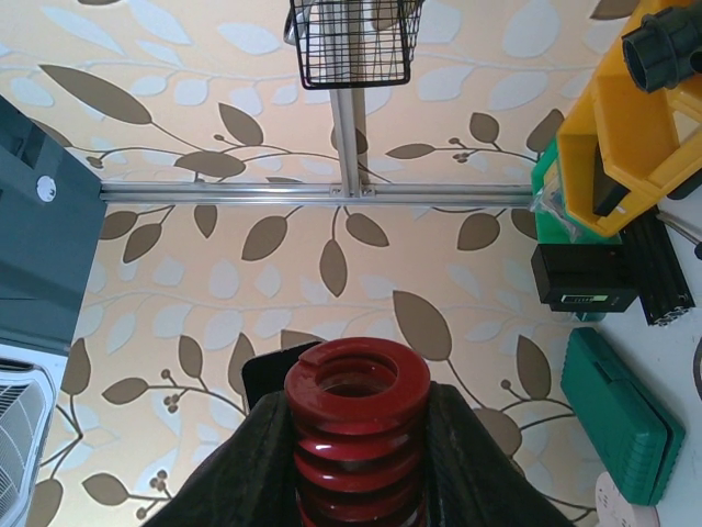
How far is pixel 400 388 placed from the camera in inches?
3.45

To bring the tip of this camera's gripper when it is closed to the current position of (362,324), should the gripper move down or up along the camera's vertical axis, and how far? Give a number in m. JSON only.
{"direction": "down", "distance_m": 0.079}

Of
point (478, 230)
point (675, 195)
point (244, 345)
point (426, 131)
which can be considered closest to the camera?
point (675, 195)

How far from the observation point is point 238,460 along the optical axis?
0.06 m

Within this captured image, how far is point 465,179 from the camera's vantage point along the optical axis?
2.574 ft

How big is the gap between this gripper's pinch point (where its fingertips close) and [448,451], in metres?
0.03

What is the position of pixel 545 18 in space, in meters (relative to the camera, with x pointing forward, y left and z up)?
(0.475, -0.223, 0.274)

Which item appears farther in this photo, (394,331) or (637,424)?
(394,331)

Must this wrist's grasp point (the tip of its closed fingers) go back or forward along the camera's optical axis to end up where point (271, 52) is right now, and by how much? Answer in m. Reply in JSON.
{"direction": "forward", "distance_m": 0.439}

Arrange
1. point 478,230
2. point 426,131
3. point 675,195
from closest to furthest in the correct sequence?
1. point 675,195
2. point 426,131
3. point 478,230

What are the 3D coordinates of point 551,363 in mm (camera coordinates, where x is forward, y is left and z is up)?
(731, -351, -176)

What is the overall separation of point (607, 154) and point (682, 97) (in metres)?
0.12

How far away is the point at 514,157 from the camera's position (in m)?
0.72

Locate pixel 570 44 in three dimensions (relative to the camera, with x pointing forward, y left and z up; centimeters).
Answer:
(50.5, -26.8, 26.0)

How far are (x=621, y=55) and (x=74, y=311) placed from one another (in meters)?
0.99

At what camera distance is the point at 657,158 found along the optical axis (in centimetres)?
48.5

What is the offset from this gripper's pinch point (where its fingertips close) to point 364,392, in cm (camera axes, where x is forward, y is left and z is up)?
(0.5, -0.3, 0.2)

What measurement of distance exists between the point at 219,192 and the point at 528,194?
590 mm

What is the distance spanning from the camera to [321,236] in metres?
0.81

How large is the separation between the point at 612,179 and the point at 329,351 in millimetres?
554

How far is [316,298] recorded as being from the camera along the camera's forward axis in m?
0.78

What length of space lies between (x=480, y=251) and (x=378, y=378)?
2.425ft

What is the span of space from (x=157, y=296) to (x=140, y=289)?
37 mm

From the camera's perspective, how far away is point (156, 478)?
68.3 cm

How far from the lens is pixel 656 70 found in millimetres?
360

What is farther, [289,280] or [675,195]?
[289,280]
